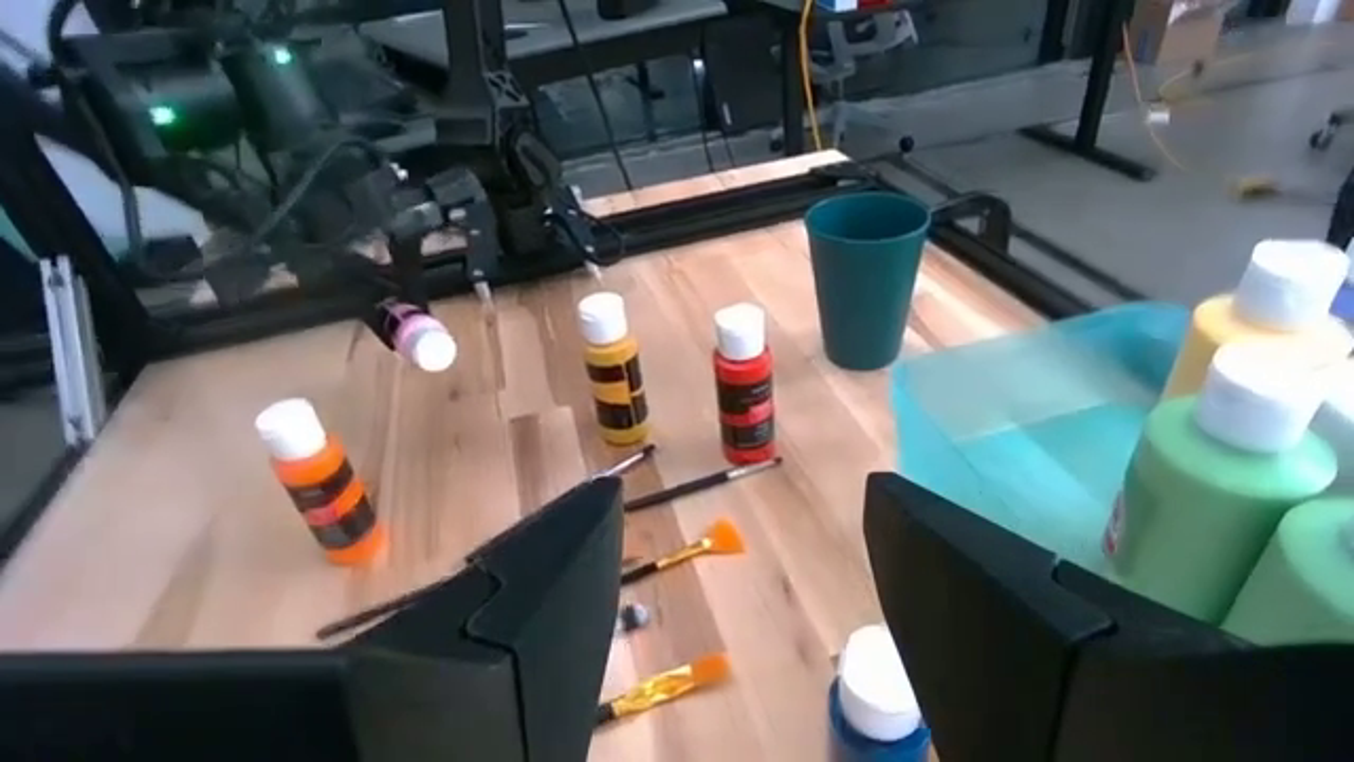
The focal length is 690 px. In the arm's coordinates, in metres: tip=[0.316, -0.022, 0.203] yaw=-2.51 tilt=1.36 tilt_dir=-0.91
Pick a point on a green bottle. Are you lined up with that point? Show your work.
Green bottle: pixel (1230, 464)
Spot straight below the gripper: below the image
Gap right in the image ≈ 0.139 m
Gap up in the image ≈ 0.074 m
Image right, in the arm's axes = (cos(yaw), sin(yaw)) = (cos(-2.51), sin(-2.51)) = (-0.807, -0.590)
Image up, in the arm's axes = (-sin(yaw), cos(yaw)) = (0.590, -0.807)
Move = gap right × image right + gap up × image up = 0.139 × (-0.807, -0.590) + 0.074 × (0.590, -0.807) = (-0.069, -0.142) m
Goal = tip + move = (0.316, -0.022) + (-0.069, -0.142) = (0.247, -0.164) m
Distance to move = √((-0.069)² + (-0.142)²) = 0.158 m
Lined up (within 0.02 m)? 0.158 ≥ 0.02, so no
